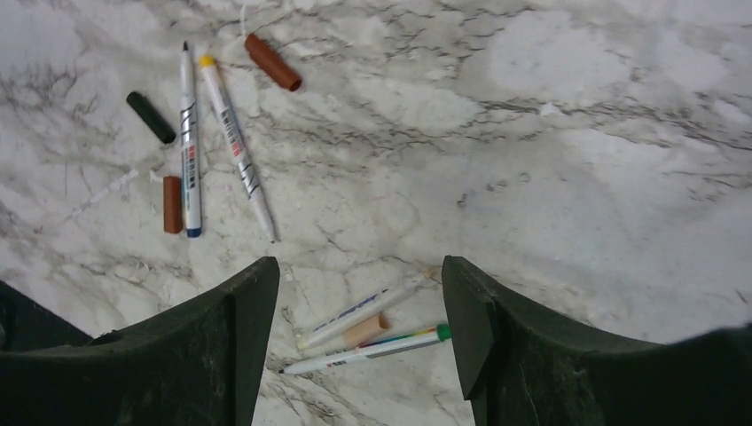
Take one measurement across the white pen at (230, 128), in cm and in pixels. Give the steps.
Physical size ~ 12.9 cm
Edges: (204, 56), (272, 241)
Size in the image = sqrt((272 - 204)**2 + (241 - 56)**2) = 197 px
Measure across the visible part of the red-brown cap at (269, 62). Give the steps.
Physical size ~ 4.2 cm
Edges: (246, 40), (297, 88)
Size in the image = sqrt((297 - 246)**2 + (88 - 40)**2) = 70 px
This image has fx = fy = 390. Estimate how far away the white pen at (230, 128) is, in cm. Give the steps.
Distance from the camera = focal length * physical size / size in the image = 390 * 12.9 / 197 = 25.5 cm
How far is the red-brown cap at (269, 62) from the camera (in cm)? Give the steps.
Distance from the camera = focal length * physical size / size in the image = 390 * 4.2 / 70 = 23.4 cm
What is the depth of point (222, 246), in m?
0.28
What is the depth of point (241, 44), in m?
0.25
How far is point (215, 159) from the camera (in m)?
0.27
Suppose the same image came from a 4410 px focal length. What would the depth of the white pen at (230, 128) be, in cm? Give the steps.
Distance from the camera = focal length * physical size / size in the image = 4410 * 12.9 / 197 = 288.8 cm
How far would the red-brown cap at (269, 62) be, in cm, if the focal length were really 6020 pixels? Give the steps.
Distance from the camera = focal length * physical size / size in the image = 6020 * 4.2 / 70 = 361.2 cm
